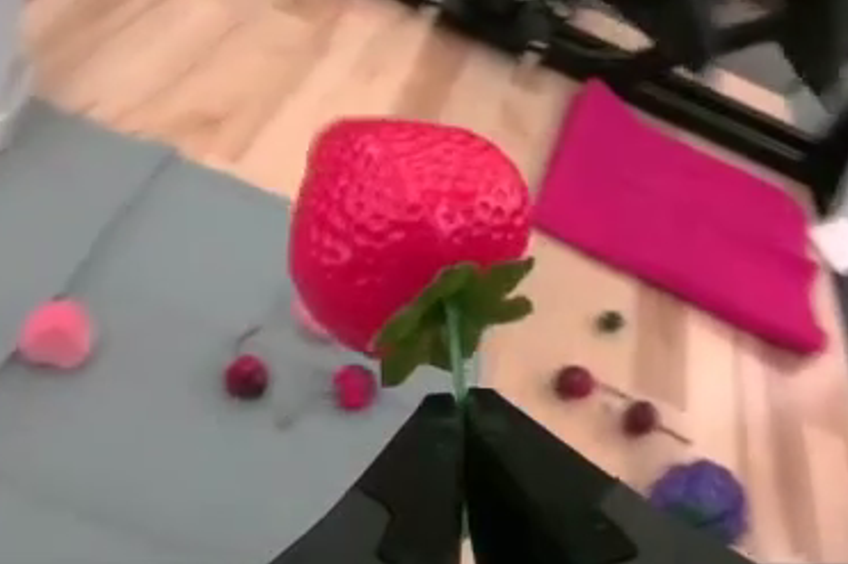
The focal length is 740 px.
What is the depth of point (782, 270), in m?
0.602
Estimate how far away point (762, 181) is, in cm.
69.8
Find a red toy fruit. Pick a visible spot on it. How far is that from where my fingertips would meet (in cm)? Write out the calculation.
Where the fingertips would meet: at (458, 425), depth ~ 11.0 cm
Red toy fruit: at (410, 220), depth ~ 11.5 cm
Ahead = object depth - fingertip depth = 11.5 - 11.0 = 0.5 cm
Right of the fingertips ~ -0.7 cm
Down from the fingertips ~ -3.1 cm
Total distance = sqrt(ahead**2 + right**2 + down**2) = sqrt(0.5**2 + (-0.7)**2 + (-3.1)**2) = 3.2 cm
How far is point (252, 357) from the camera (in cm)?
37.4
